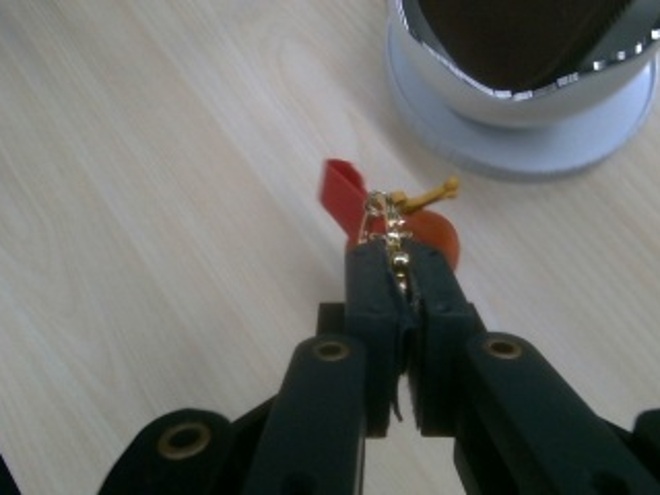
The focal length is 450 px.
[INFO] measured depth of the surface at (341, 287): 250 mm
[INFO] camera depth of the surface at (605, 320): 239 mm
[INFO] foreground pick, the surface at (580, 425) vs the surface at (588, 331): the surface at (580, 425)
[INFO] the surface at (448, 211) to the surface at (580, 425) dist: 213 mm
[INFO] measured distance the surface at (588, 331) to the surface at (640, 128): 134 mm
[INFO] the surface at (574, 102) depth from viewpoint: 198 mm
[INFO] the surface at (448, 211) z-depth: 259 mm
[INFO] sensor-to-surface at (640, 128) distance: 268 mm
